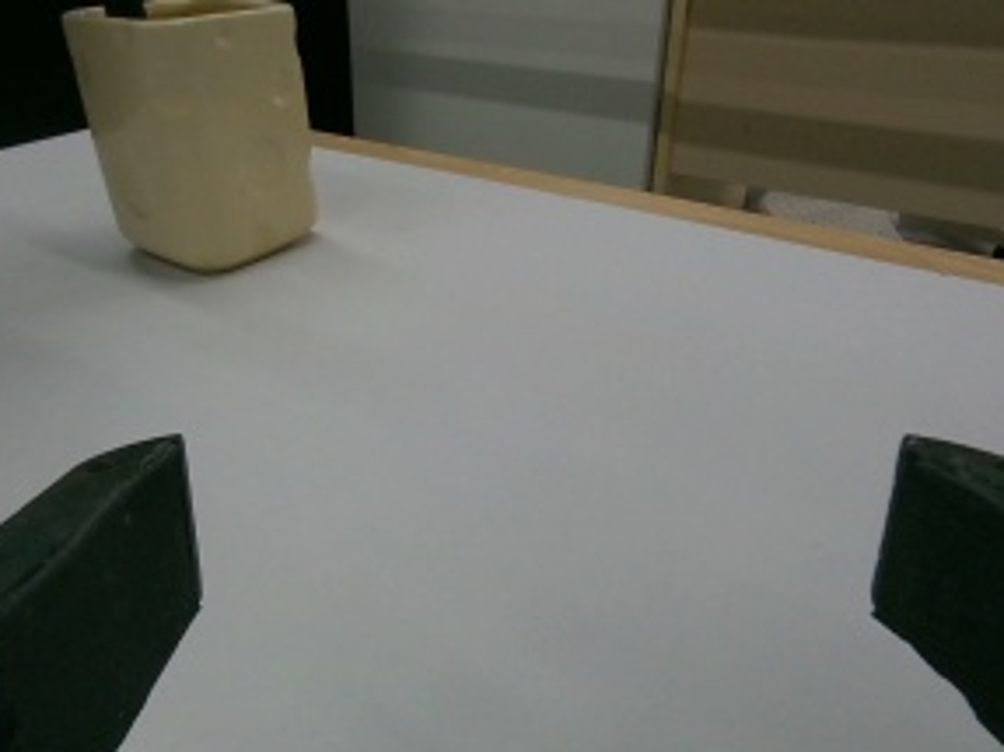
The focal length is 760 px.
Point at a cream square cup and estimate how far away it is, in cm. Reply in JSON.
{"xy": [187, 75], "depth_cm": 31.0}
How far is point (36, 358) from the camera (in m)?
0.298
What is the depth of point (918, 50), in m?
1.167
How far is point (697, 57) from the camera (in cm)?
136.6
